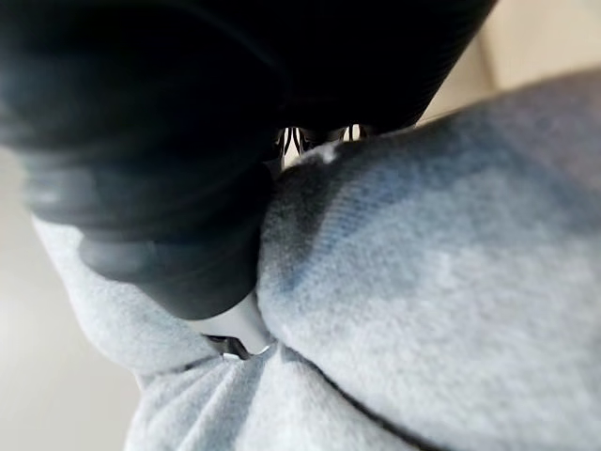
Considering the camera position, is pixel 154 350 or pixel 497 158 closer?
pixel 497 158

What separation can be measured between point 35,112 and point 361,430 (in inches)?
3.15

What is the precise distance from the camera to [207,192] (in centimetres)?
4.7

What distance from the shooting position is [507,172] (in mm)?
49

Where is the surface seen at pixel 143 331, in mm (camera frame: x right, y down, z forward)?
(-50, 31, 94)

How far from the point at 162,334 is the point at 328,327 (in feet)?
0.189

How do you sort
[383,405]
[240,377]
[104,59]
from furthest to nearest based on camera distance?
[240,377]
[383,405]
[104,59]

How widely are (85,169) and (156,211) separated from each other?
11 millimetres

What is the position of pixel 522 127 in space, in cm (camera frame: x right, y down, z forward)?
(3.9, -1.9, 4.8)

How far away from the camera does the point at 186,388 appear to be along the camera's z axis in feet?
0.316

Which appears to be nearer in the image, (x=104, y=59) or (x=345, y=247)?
(x=104, y=59)

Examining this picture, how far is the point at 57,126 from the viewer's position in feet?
0.112

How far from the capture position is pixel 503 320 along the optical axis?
49mm

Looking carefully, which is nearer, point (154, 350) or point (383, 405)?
point (383, 405)

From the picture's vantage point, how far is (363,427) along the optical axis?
6.4 cm

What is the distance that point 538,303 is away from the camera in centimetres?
4.6

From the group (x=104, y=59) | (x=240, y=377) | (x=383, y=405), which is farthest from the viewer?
(x=240, y=377)

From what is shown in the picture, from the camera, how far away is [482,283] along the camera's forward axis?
0.168 ft

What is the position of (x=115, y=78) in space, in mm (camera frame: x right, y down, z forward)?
(-20, -18, 32)

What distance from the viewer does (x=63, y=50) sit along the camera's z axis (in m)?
0.029
